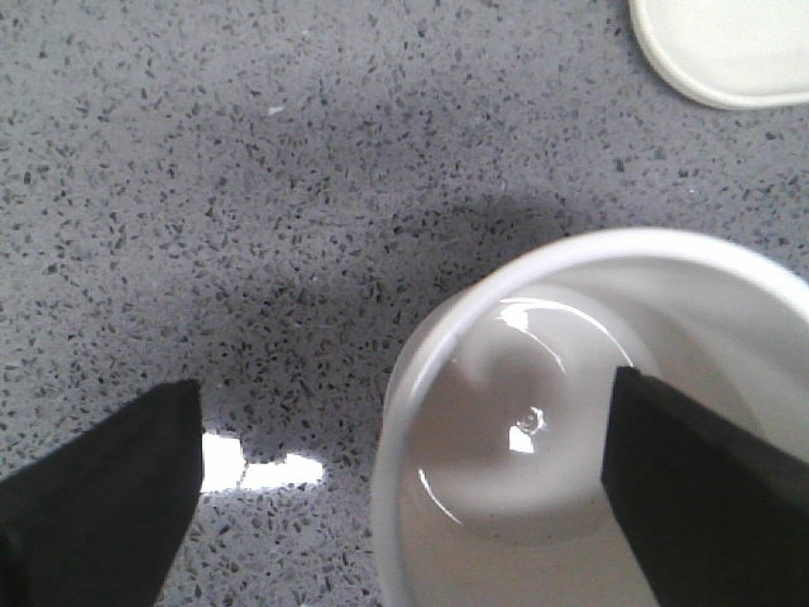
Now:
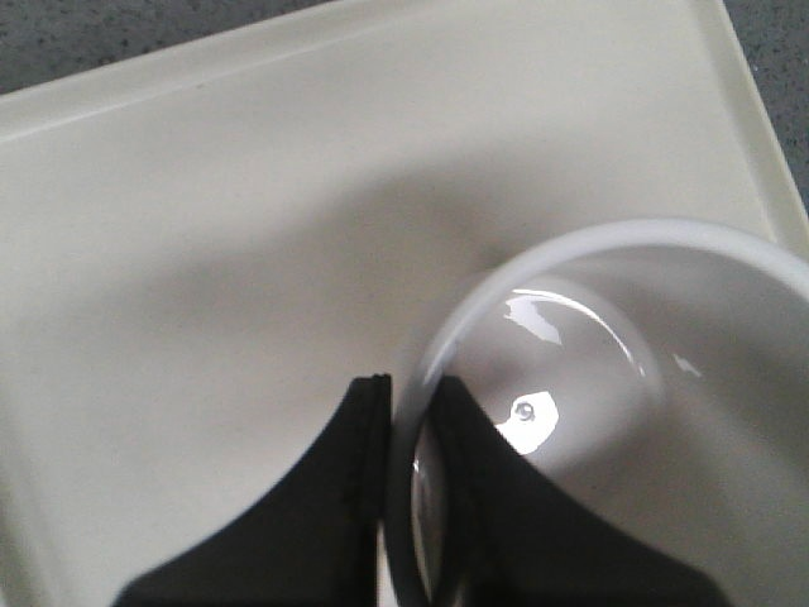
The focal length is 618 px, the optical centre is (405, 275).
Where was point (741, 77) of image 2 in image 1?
out of view
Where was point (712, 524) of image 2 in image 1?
out of view
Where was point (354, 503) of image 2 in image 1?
on the gripper
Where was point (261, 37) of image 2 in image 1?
out of view
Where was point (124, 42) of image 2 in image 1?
out of view
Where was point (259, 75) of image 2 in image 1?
out of view
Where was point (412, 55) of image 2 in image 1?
out of view
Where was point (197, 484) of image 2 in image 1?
out of view
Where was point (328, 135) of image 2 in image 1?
out of view
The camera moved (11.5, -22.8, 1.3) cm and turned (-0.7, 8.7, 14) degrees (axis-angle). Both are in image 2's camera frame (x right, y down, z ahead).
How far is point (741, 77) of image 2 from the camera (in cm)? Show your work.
Match in image 1: out of view, so can't triangulate
Depth by eye ≈ 24.2 cm
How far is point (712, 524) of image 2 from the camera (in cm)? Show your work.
Match in image 1: out of view, so can't triangulate
Depth by eye ≈ 14.9 cm
